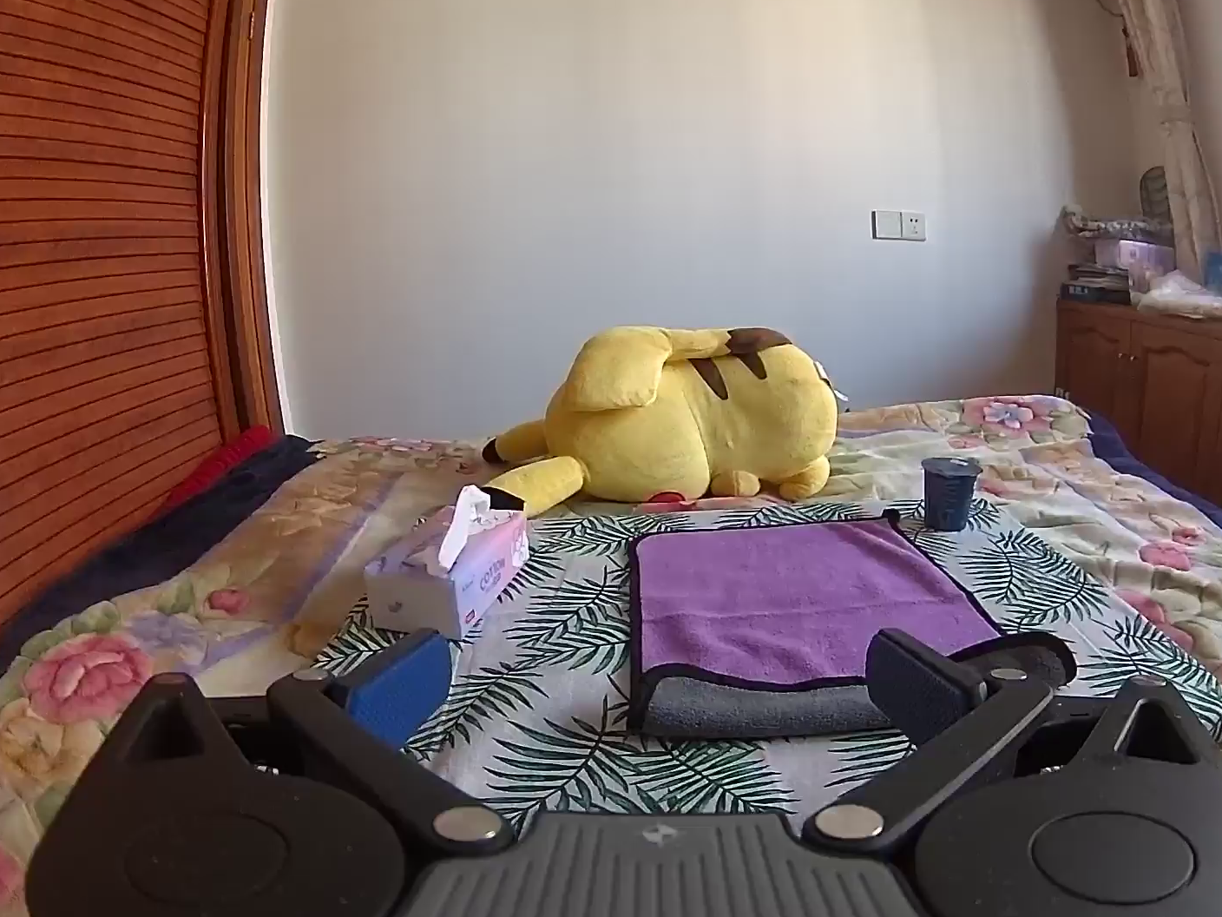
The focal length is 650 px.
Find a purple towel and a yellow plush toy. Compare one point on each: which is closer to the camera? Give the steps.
Purple towel: at (755, 629), depth ≈ 45.0 cm
Yellow plush toy: at (688, 413), depth ≈ 76.6 cm
Depths: 45.0 < 76.6
Closer: purple towel
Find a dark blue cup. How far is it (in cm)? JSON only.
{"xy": [949, 480], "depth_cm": 59.5}
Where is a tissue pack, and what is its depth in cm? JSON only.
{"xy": [451, 566], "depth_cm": 44.9}
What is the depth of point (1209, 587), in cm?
46.2
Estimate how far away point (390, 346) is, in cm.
167.0
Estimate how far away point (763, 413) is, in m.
0.768
